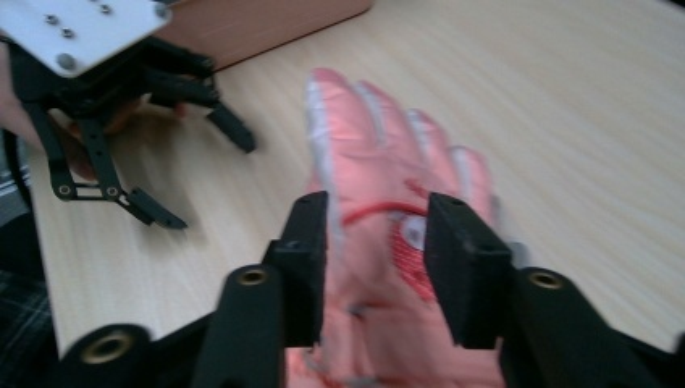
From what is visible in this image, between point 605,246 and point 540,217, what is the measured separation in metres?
0.042

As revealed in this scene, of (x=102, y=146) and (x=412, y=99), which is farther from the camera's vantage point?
(x=412, y=99)

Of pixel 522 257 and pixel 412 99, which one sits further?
pixel 412 99

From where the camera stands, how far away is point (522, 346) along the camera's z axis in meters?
0.063

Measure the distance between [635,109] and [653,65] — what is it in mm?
63

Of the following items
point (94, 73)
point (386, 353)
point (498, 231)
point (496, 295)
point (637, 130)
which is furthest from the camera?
point (637, 130)

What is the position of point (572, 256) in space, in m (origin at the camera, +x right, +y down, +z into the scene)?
(0.148, 0.040, 0.224)

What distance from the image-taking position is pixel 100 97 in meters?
0.208

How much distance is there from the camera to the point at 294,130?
28.7cm

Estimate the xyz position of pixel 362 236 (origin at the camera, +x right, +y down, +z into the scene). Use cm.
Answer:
(0.9, 1.9, 15.6)

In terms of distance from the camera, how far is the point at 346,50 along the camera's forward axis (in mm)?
338

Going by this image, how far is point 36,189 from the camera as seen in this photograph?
0.269m

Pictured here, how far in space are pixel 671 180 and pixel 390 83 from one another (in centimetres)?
22.1

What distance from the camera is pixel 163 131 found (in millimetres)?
294

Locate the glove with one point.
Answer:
[388,243]

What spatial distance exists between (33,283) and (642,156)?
49.6 cm

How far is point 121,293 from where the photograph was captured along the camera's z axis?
22.3 cm

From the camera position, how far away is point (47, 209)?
25.9 cm
